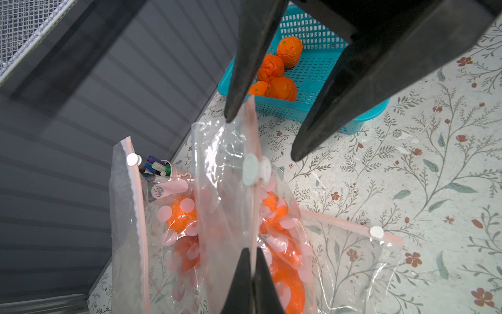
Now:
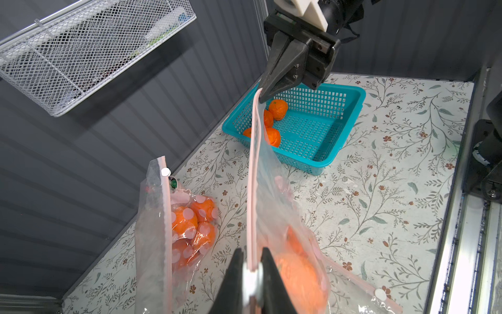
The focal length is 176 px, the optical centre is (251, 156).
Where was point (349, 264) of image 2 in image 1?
[416, 255]
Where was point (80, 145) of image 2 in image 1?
[50, 138]
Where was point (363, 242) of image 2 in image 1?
[437, 223]
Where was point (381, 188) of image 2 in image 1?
[461, 138]
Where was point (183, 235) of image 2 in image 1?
[184, 233]
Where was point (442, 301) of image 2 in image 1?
out of view
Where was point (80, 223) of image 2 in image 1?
[82, 223]
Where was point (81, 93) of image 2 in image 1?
[0, 63]
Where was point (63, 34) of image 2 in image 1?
out of view
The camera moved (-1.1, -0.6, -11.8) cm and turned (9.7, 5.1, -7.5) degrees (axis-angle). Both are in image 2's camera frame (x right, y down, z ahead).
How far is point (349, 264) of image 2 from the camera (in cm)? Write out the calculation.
Match in image 1: (416, 255)
Lens distortion: small, but non-square pixels can throw off triangulation
Depth ≈ 35.0 cm
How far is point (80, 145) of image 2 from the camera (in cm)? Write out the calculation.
Match in image 1: (50, 138)
Lens distortion: small
Corrected for the turn = (50, 138) rotated by (-9.7, -5.1, 7.5) degrees = (16, 138)
Parallax in x = 16 - 80 = -64 px
Pixels from centre = 16 - 251 = -235 px
Depth = (focal length × move right - pixels from centre × move ahead) / parallax = (176 × (-1.1) - (-235) × (-11.8)) / (-64) = (-193.6 - 2773) / (-64) = -2966.6 / (-64) = 46.4 cm
